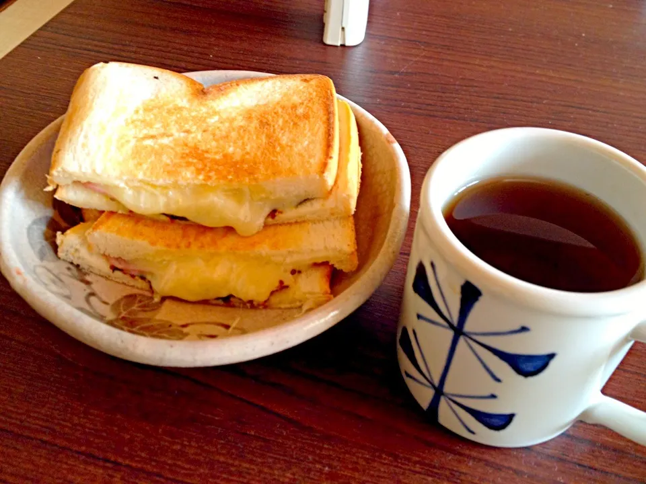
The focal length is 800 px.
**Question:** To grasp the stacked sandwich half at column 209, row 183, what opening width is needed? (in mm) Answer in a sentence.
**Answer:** The physical width of the stacked sandwich half at column 209, row 183 comes out to 120 mm.

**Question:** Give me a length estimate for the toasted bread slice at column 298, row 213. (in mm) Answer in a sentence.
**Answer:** The maximum extent of the toasted bread slice at column 298, row 213 is roughly 122 mm.

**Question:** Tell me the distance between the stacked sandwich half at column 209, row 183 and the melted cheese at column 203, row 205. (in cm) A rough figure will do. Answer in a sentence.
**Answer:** Taking depth into account, the stacked sandwich half at column 209, row 183 and the melted cheese at column 203, row 205 are 1 cm apart.

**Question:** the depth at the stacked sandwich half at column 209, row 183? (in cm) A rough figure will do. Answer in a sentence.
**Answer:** The camera sees the stacked sandwich half at column 209, row 183 at a depth of 31 cm.

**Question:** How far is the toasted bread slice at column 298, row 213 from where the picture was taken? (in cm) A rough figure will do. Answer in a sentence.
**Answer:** The toasted bread slice at column 298, row 213 appears at a camera distance of 32 cm.

